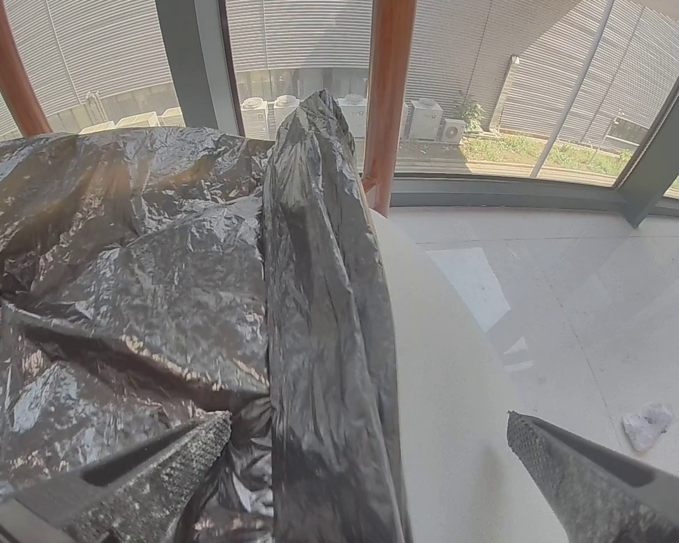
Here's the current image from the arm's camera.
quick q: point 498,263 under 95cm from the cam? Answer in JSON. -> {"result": true}
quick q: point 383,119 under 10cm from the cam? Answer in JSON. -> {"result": false}
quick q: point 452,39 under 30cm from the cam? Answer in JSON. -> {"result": false}
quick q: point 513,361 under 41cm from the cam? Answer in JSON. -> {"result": false}
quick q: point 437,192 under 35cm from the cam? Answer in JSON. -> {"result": false}
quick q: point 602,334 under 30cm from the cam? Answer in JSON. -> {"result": false}
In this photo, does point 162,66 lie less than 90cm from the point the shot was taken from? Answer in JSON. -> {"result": true}
